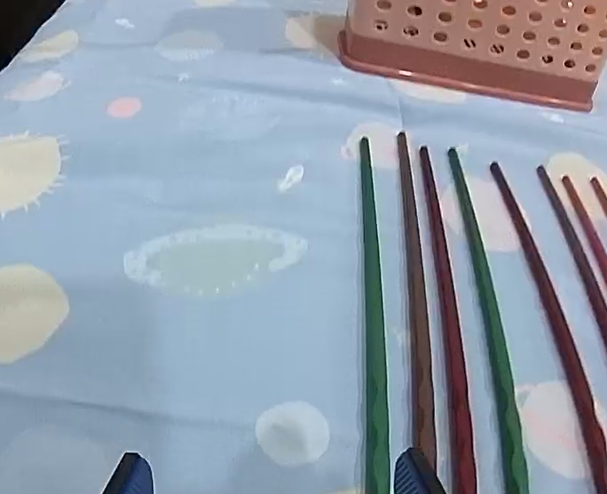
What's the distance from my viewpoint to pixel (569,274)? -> Approximately 23.9 centimetres
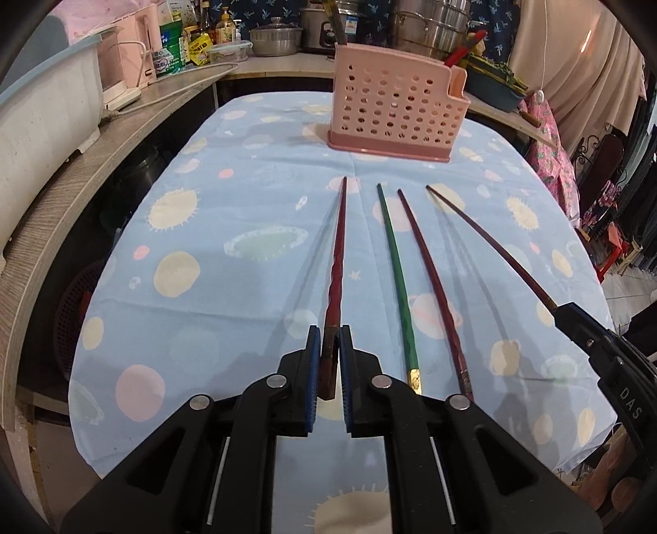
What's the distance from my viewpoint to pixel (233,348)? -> Approximately 16.4 centimetres
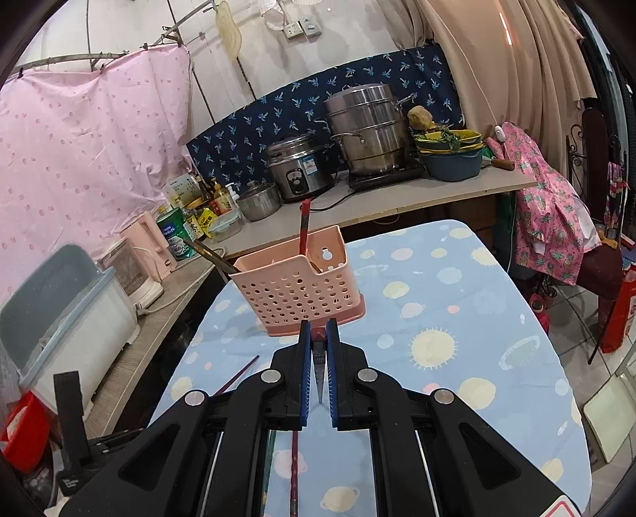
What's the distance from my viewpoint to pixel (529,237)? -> Approximately 62.9 centimetres
